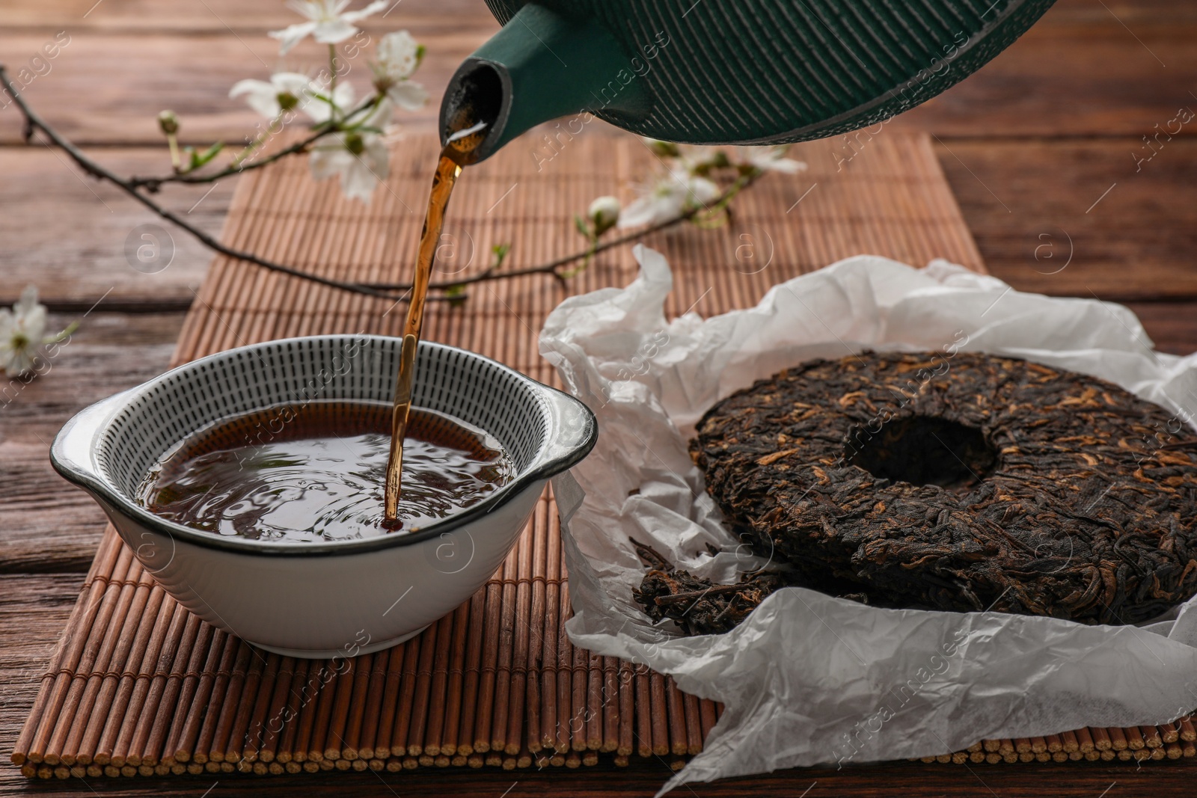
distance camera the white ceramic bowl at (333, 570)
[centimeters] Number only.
41.9

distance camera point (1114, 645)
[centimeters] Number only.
44.5

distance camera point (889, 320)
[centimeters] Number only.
60.3

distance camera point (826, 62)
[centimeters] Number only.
41.2

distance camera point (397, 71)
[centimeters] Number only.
60.8

